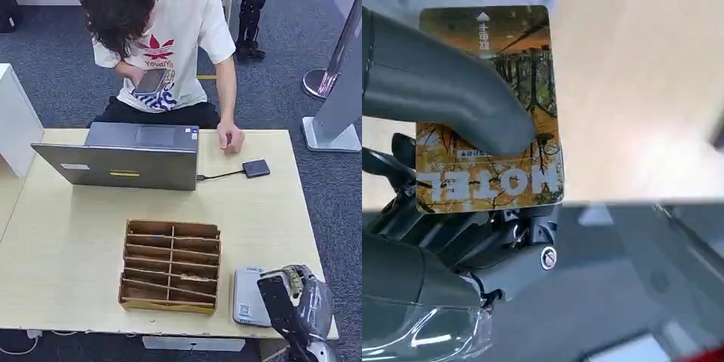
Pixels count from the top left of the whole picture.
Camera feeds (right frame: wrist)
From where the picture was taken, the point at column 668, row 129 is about 35.7 cm away.
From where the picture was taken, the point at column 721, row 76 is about 34.8 cm away.
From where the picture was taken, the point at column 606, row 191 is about 36.7 cm away.
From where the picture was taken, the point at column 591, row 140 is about 30.4 cm away.
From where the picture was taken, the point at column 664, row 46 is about 28.3 cm away.
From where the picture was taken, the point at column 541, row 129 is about 11.7 cm away.
